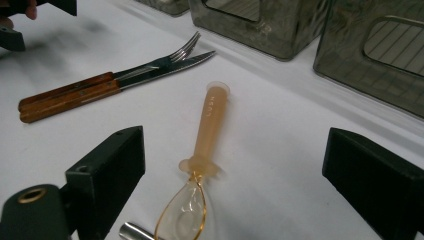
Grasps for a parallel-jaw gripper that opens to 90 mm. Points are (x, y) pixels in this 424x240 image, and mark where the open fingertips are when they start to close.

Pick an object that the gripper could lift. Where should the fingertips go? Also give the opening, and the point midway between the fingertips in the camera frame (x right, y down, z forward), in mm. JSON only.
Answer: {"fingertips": [[176, 121], [250, 123]], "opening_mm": 61, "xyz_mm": [0, 2, 176]}

